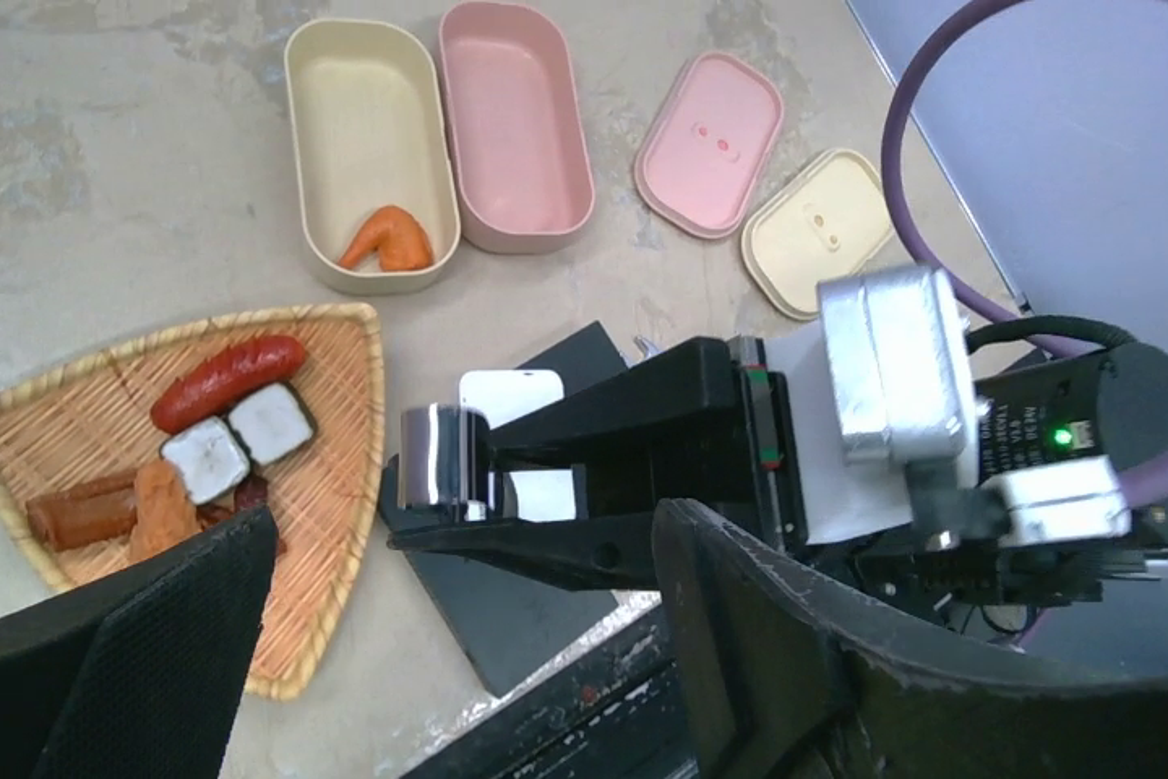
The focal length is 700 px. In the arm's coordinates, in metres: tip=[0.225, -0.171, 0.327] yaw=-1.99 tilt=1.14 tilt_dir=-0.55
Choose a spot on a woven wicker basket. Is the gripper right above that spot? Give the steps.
Woven wicker basket: at (60, 430)
Going straight down, the gripper lands at: (356, 568)
Offset right in the picture ≈ -0.169 m
Offset up in the picture ≈ 0.069 m
Picture right, in the arm's axes = (cos(yaw), sin(yaw)) = (cos(-1.99), sin(-1.99)) = (-0.407, -0.913)
Picture up, in the arm's axes = (-sin(yaw), cos(yaw)) = (0.913, -0.407)
Move = offset right · picture right + offset up · picture up = -0.169 · (-0.407, -0.913) + 0.069 · (0.913, -0.407) = (0.132, 0.126) m
Goal = tip + move = (0.225, -0.171) + (0.132, 0.126) = (0.357, -0.045) m
Distance to move = √(0.132² + 0.126²) = 0.182 m
Lined up (within 0.02 m)? 0.182 ≥ 0.02, so no
